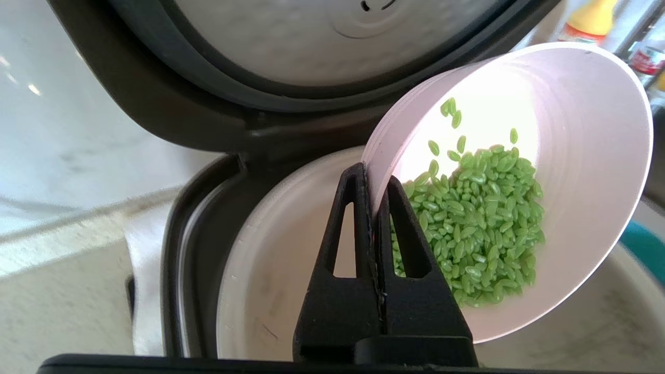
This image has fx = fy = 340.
The range from the camera to the pot at 275,259 is 20.9 cm.
The depth of the point at 256,143 exceeds that of the point at 633,139 by 9.5 cm.
In this image, the point at 552,238 is behind the point at 395,132 by roughly 5.2 cm.
The image puts the point at 102,317 at a depth of 33.6 cm.
Along the camera's viewing axis, the point at 308,237 is 23.6 cm out.
The point at 26,343 lies at roughly 31.4 cm from the camera.
The distance separating the point at 102,317 and the pot at 275,259 is roughly 24.9 cm.
